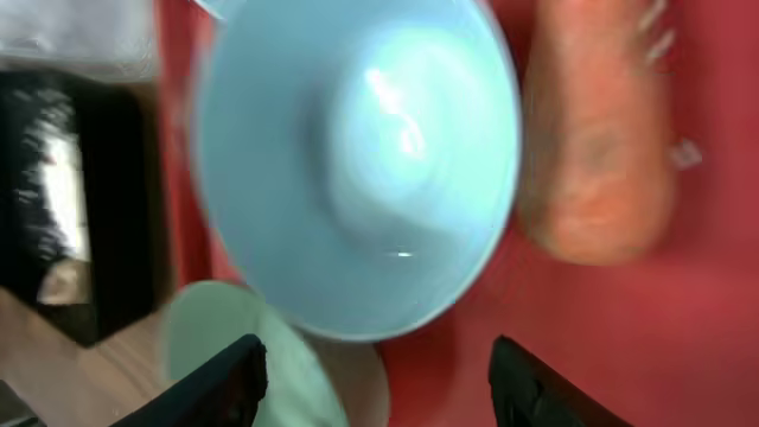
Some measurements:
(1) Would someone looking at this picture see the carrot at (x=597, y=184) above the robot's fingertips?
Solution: yes
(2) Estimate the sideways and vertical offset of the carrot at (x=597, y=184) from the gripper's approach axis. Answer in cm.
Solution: 5.5 centimetres to the right, then 3.8 centimetres up
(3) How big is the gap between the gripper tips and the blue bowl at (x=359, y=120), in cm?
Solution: 9.4 centimetres
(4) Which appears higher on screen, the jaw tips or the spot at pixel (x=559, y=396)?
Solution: the jaw tips
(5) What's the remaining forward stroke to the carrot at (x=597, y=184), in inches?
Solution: 0.7 inches
